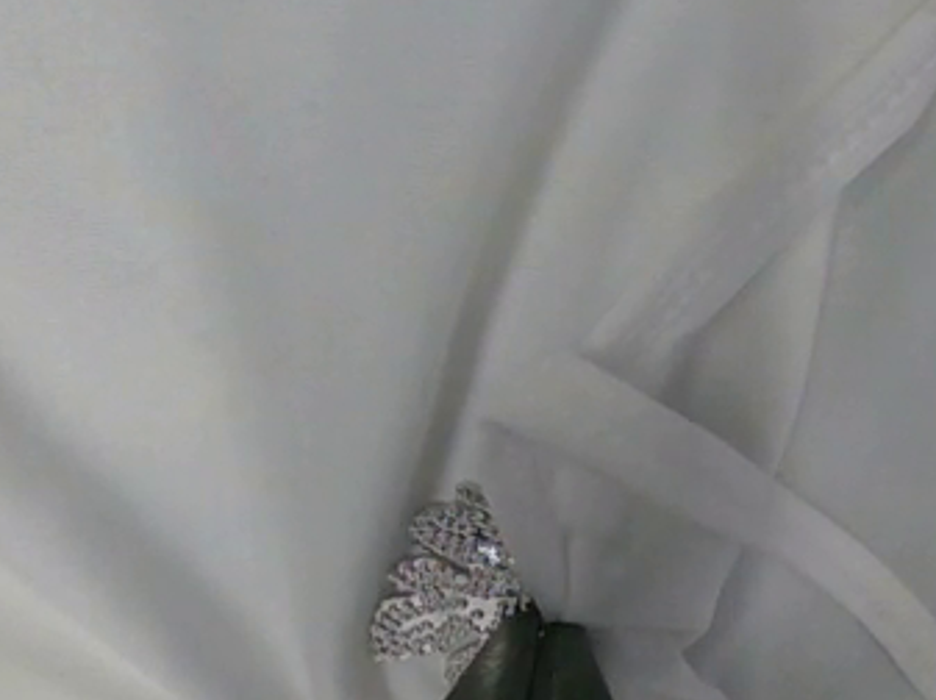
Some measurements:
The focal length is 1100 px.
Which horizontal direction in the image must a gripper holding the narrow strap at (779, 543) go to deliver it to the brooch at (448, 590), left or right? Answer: left
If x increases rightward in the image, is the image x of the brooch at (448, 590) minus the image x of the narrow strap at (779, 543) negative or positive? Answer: negative
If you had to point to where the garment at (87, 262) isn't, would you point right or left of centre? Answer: right
